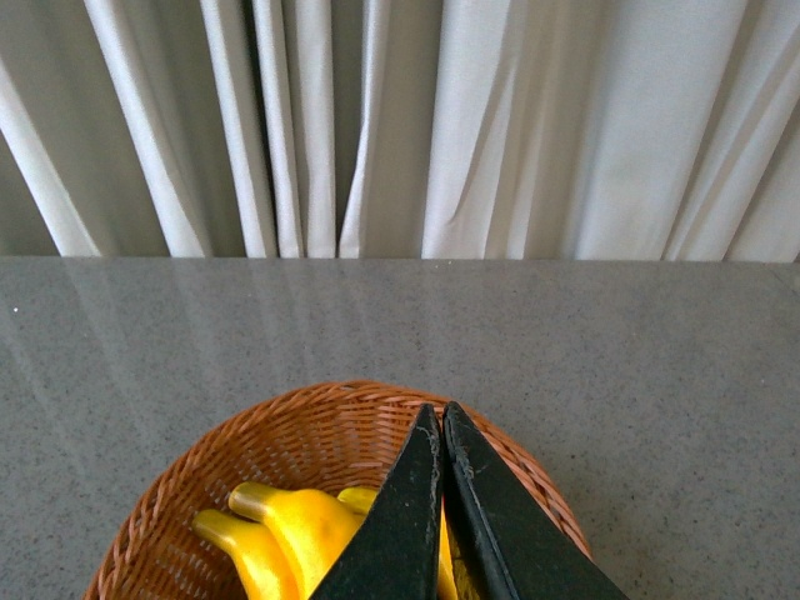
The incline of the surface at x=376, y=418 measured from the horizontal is 71°.
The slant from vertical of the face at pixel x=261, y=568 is 52°.
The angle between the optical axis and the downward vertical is 55°.
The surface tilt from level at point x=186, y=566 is 63°.
